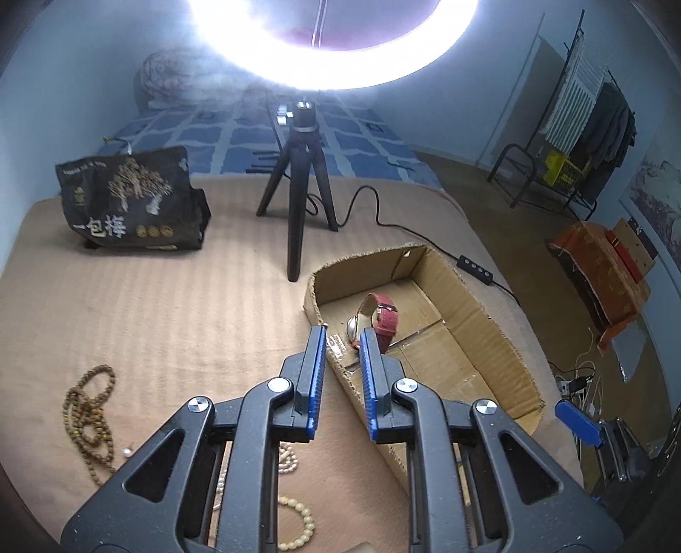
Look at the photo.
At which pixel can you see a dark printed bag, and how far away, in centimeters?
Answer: (127, 200), 23.5cm
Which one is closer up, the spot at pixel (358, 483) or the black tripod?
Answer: spot at pixel (358, 483)
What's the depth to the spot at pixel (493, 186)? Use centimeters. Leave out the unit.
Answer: 164.4
